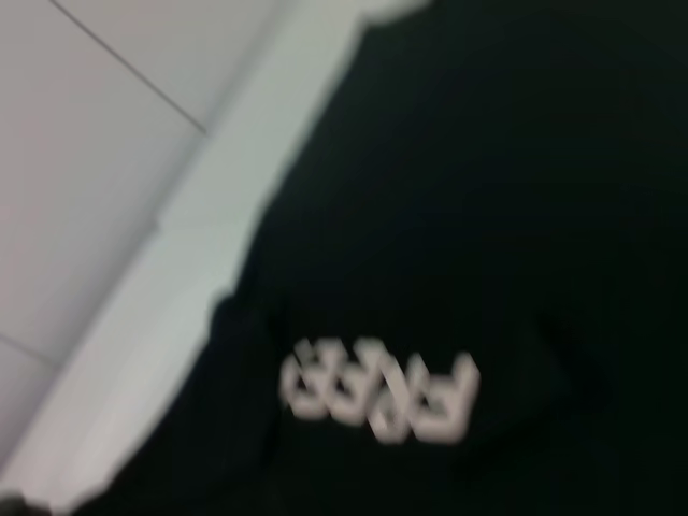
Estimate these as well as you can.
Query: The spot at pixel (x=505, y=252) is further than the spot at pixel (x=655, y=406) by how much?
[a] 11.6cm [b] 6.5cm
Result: a
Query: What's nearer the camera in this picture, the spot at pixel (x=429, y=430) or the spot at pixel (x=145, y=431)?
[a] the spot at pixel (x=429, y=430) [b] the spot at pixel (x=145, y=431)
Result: a
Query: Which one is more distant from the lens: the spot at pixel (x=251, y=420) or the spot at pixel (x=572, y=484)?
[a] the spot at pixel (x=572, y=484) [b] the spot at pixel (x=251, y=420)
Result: b
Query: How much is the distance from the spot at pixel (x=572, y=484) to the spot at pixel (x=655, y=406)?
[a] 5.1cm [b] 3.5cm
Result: a
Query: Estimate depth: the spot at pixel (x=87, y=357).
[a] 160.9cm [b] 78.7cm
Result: b
